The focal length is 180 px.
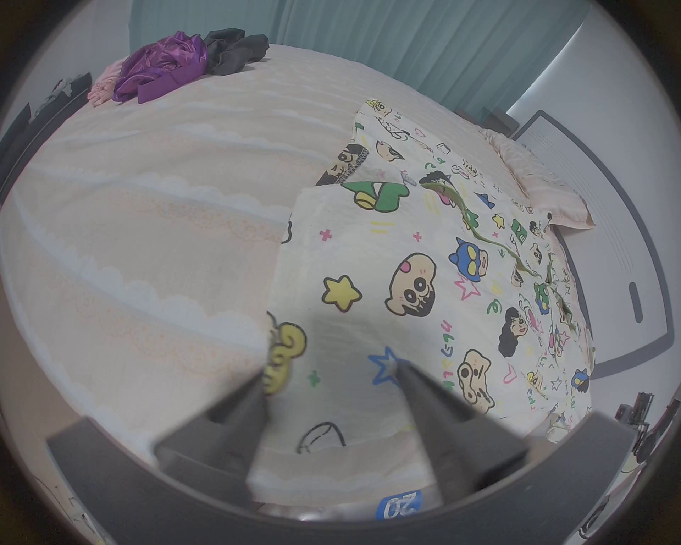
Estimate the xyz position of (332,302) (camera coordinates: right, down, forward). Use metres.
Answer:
(-0.004, 0.015, 0.094)

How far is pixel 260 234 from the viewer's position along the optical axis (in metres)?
0.103

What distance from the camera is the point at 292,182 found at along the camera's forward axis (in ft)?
0.415

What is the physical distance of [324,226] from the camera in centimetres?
10.9

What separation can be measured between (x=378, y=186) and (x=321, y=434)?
0.506 feet

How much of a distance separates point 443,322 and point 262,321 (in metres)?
0.110

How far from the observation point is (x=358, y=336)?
9.2 centimetres

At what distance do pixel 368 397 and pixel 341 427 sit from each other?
21 mm

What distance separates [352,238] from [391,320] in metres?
0.053

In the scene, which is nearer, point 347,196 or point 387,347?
point 387,347

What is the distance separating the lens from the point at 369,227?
0.382 feet

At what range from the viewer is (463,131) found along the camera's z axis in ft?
1.727

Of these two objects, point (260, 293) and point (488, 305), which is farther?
point (488, 305)

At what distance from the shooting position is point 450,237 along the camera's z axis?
0.462 feet

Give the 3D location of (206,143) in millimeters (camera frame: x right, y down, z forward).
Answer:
(-119, -115, 119)

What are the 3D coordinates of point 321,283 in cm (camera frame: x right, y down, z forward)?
(-1.0, 0.6, 9.6)

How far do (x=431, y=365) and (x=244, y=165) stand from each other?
19.3 cm

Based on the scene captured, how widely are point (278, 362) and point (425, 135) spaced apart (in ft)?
1.273

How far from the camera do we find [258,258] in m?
0.096

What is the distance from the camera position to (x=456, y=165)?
251 mm

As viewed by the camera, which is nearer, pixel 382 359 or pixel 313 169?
pixel 382 359
